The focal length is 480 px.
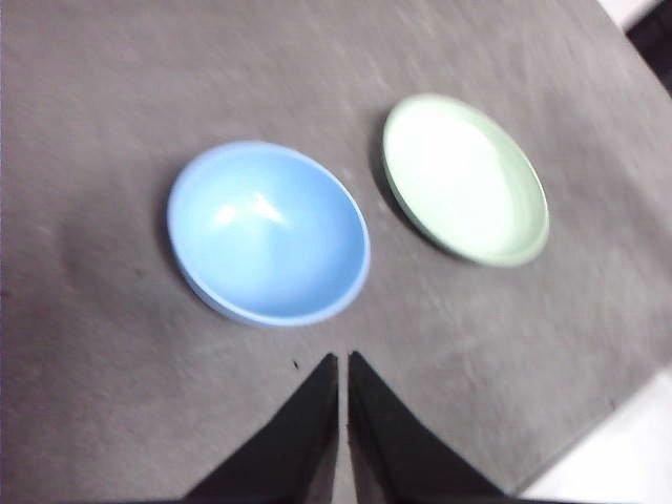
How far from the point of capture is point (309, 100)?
0.47m

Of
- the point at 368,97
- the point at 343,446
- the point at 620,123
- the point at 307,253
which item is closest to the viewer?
the point at 343,446

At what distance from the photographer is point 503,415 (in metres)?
0.40

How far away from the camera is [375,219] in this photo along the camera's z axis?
433 millimetres

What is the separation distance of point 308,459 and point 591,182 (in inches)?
25.83

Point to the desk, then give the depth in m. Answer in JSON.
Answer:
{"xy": [96, 95], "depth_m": 0.365}

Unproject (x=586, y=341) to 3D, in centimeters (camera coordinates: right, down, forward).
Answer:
(24.4, 9.0, 48.3)

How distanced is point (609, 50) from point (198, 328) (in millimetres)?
899

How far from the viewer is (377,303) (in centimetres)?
39.3

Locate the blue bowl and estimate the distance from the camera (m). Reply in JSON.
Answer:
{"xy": [270, 234], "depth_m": 0.365}

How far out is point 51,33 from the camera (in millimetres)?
372

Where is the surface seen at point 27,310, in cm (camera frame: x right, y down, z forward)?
(-18.5, 3.4, 28.0)

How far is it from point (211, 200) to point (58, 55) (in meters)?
0.17

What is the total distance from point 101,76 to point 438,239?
1.010 feet

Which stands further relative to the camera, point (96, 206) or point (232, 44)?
point (232, 44)

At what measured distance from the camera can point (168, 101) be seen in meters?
0.39

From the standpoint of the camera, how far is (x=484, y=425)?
0.38 metres

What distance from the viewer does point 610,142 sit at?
0.70 meters

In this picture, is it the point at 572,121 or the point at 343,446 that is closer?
the point at 343,446
